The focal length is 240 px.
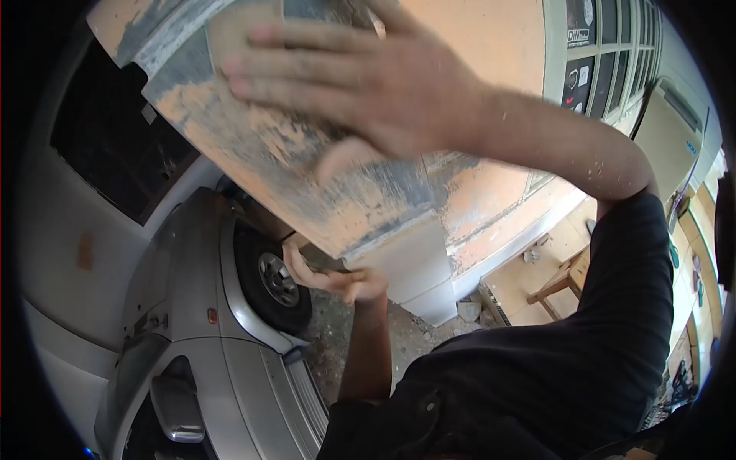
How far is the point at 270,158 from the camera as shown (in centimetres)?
17.1

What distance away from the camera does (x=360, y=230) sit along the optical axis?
29.3 cm

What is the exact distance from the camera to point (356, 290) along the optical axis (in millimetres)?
275

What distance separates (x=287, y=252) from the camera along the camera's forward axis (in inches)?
11.60

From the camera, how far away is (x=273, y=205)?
0.687 feet

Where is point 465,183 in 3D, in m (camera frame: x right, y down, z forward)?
(0.176, -0.092, 0.431)

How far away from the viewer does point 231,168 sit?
0.16 m

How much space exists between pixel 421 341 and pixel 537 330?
1324mm

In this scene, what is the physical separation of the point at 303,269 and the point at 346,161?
0.18 meters

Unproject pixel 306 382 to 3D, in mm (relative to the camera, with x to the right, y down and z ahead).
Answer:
(-405, 891, 1125)

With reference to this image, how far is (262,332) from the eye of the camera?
101.4 centimetres

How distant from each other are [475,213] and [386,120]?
0.48 metres

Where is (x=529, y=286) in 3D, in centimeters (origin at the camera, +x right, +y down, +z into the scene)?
(86.0, 31.3, 108.3)

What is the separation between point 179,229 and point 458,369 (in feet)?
4.86

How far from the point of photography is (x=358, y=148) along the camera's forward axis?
0.16 m

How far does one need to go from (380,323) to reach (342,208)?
0.21 m

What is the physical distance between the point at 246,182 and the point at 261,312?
3.629 feet

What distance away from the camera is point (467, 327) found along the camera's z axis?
132.5 centimetres
